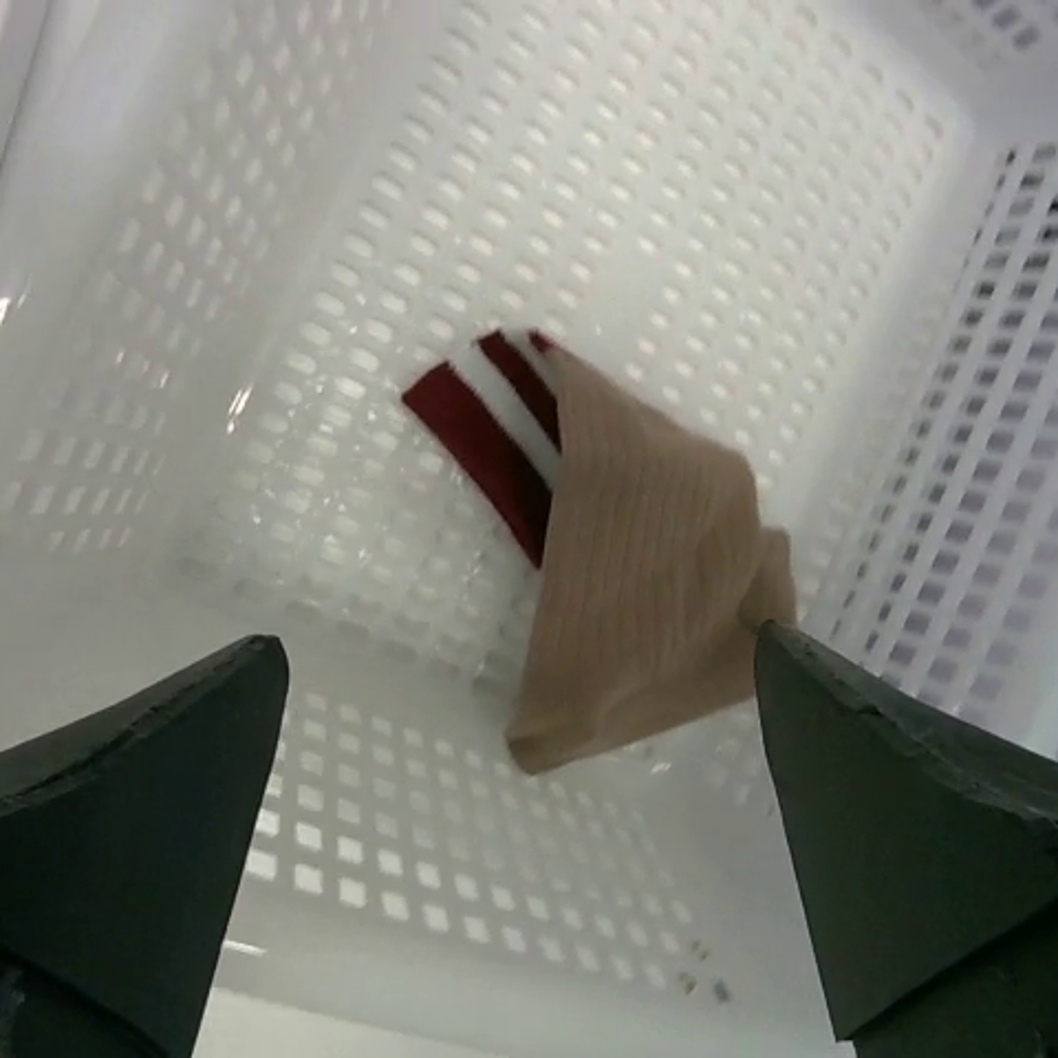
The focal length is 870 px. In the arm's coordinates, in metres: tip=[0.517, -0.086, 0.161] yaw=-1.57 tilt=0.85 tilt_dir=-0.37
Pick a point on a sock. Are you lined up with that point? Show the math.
Sock: pixel (638, 552)
Going straight down, the gripper lands at: (376, 563)
Error right in the picture: about 0.075 m
Error up in the picture: about 0.002 m
Picture right, in the arm's axes = (cos(yaw), sin(yaw)) = (cos(-1.57), sin(-1.57)) = (0.001, -1.000)
Picture up, in the arm's axes = (-sin(yaw), cos(yaw)) = (1.000, 0.001)
Move = error right * picture right + error up * picture up = 0.075 * (0.001, -1.000) + 0.002 * (1.000, 0.001) = (0.002, -0.075) m
New position = tip + move = (0.517, -0.086) + (0.002, -0.075) = (0.519, -0.161) m
Distance to move = sqrt(0.002^2 + (-0.075)^2) = 0.075 m
Lined up (within 0.02 m)? 0.075 >= 0.02, so no
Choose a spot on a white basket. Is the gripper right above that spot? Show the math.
White basket: pixel (898, 287)
Going straight down, the gripper lands at: (376, 563)
Error right in the picture: about 0.194 m
Error up in the picture: about 0.092 m
Picture right, in the arm's axes = (cos(yaw), sin(yaw)) = (cos(-1.57), sin(-1.57)) = (0.001, -1.000)
Picture up, in the arm's axes = (-sin(yaw), cos(yaw)) = (1.000, 0.001)
Move = error right * picture right + error up * picture up = 0.194 * (0.001, -1.000) + 0.092 * (1.000, 0.001) = (0.092, -0.194) m
New position = tip + move = (0.517, -0.086) + (0.092, -0.194) = (0.609, -0.280) m
Distance to move = sqrt(0.092^2 + (-0.194)^2) = 0.215 m
Lined up (within 0.02 m)? 0.215 >= 0.02, so no
